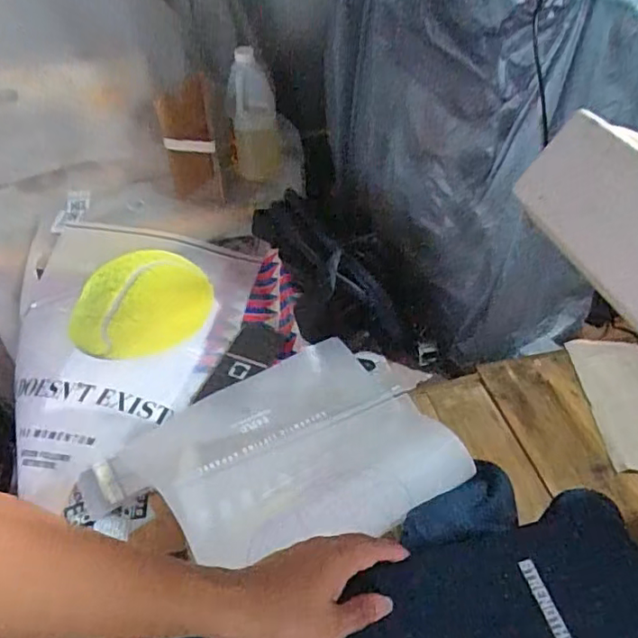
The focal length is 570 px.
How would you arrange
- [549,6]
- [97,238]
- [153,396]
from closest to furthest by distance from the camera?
[549,6], [153,396], [97,238]

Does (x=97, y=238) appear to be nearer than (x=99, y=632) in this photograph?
No

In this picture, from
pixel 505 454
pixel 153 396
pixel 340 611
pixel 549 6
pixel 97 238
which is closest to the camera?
pixel 340 611

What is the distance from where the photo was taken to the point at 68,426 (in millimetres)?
827

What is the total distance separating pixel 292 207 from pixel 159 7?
548 mm

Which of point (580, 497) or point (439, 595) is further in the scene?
point (580, 497)

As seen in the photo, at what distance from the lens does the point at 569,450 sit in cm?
70.1

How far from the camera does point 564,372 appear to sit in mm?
775

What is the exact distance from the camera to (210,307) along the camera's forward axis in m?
1.022

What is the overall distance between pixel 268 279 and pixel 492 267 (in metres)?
0.447

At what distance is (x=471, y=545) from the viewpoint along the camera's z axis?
499 millimetres

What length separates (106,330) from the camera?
3.264 ft

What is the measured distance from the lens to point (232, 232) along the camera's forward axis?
1112mm

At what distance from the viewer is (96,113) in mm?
1019

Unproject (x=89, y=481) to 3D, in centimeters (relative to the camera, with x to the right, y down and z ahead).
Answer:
(-31.6, 22.4, 78.6)

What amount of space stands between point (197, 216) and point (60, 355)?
37.3 cm

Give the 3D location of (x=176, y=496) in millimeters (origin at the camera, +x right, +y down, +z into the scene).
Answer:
(-169, 210, 676)

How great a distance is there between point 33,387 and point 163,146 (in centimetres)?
47.3

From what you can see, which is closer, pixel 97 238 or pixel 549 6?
pixel 549 6

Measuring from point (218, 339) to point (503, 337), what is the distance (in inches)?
17.86

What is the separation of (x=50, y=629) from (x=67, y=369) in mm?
603

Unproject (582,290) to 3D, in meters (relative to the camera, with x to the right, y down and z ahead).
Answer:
(0.381, -0.041, 0.826)

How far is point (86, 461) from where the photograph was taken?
0.791 metres
